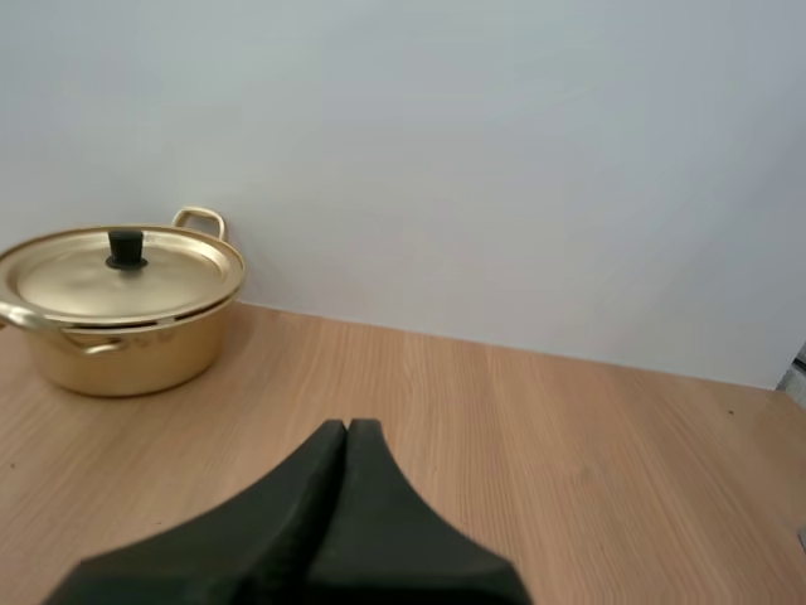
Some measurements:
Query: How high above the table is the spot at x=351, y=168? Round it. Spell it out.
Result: fifteen centimetres
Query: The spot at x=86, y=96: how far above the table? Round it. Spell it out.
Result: seventeen centimetres
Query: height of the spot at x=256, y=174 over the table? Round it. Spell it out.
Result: thirteen centimetres
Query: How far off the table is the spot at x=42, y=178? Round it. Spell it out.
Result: nine centimetres
